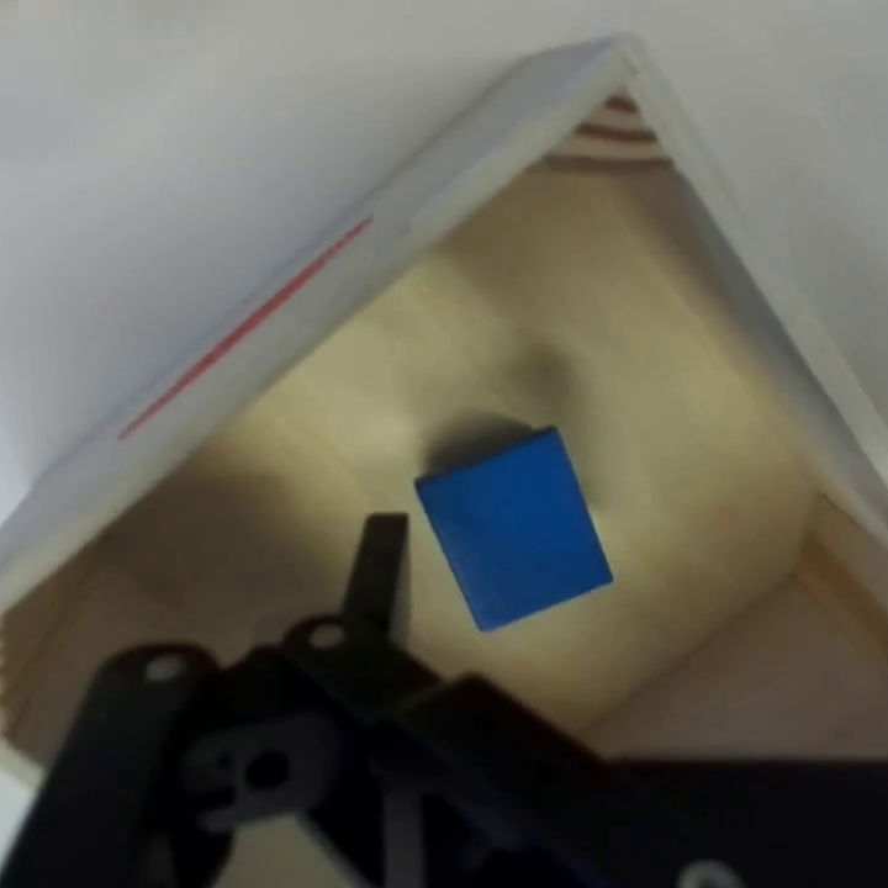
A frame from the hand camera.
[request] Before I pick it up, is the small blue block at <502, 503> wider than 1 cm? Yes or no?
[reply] yes
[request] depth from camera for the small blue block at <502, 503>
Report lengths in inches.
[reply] Roughly 7.0 in from the viewpoint.
